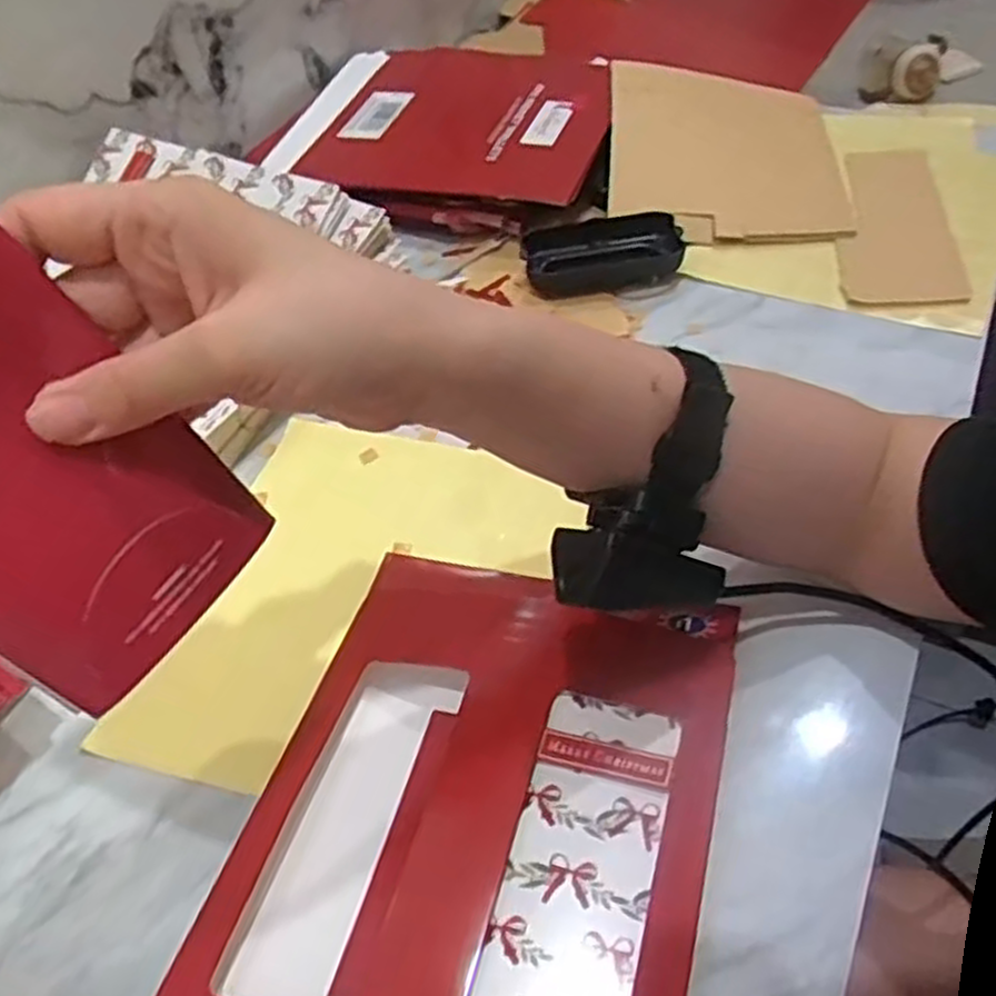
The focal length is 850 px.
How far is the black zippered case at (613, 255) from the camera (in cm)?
60.6
